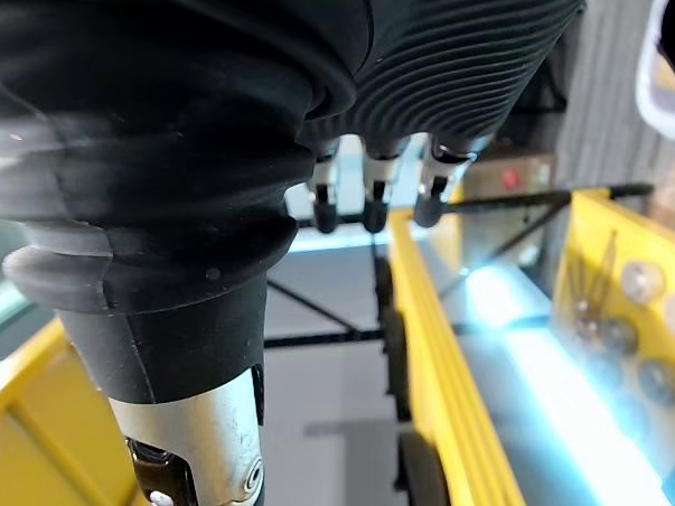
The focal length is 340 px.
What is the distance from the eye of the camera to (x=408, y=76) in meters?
0.074

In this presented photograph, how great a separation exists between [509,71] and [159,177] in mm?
76

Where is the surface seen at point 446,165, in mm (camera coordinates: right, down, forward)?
(43, -34, 136)

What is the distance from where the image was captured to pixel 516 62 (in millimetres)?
75

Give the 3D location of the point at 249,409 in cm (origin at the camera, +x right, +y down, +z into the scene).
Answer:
(-2.5, 4.4, 9.4)

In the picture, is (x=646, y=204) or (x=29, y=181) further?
(x=646, y=204)

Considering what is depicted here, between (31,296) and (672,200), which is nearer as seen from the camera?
(31,296)

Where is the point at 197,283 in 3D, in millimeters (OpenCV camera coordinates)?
(-25, 6, 60)

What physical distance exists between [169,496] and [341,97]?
0.102 metres

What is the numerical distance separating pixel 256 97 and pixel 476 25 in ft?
0.140

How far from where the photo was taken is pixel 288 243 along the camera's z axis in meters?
0.074

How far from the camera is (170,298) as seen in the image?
0.196ft

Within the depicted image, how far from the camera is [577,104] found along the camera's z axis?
109.8 centimetres

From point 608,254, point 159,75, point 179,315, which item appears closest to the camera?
point 159,75

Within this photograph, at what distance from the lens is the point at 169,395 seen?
77 millimetres

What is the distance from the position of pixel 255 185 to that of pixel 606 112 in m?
1.251

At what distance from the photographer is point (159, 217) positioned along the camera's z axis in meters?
0.055

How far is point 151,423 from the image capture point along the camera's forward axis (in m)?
0.079

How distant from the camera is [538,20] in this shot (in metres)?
0.066

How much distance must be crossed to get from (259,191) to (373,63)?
34 mm

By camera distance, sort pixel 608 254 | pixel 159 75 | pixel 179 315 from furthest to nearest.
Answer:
pixel 608 254
pixel 179 315
pixel 159 75

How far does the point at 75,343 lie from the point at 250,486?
6.2 centimetres

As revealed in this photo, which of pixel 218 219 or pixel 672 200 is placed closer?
pixel 218 219
